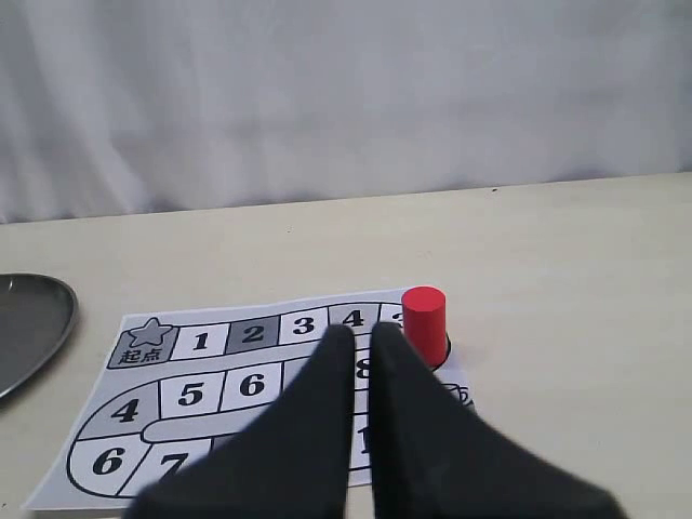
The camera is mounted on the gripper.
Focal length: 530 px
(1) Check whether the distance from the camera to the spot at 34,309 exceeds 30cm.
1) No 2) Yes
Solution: 2) Yes
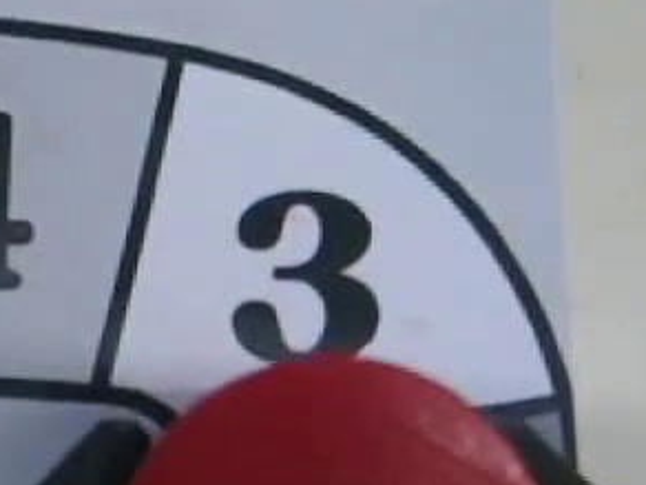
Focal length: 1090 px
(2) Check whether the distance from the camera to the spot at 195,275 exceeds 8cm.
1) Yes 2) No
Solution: 1) Yes
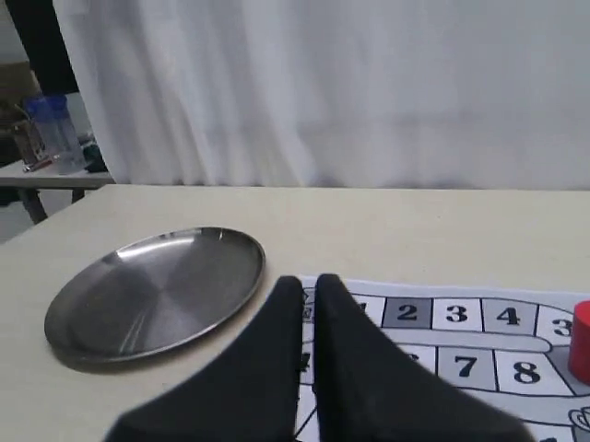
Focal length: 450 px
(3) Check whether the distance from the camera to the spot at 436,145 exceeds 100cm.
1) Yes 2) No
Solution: 2) No
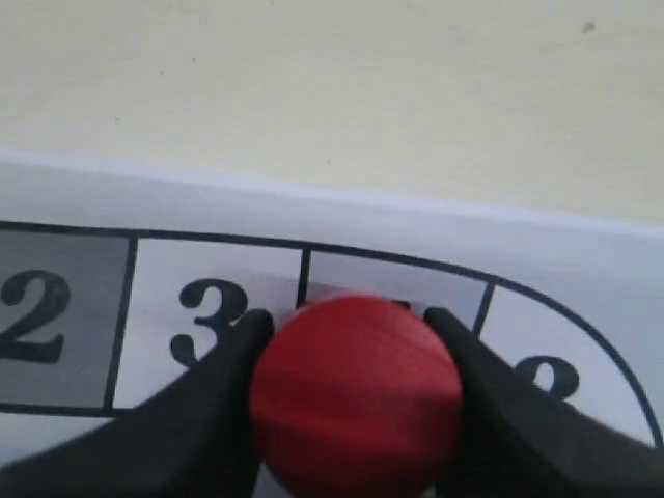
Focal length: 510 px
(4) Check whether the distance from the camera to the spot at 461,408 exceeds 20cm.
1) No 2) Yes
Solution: 1) No
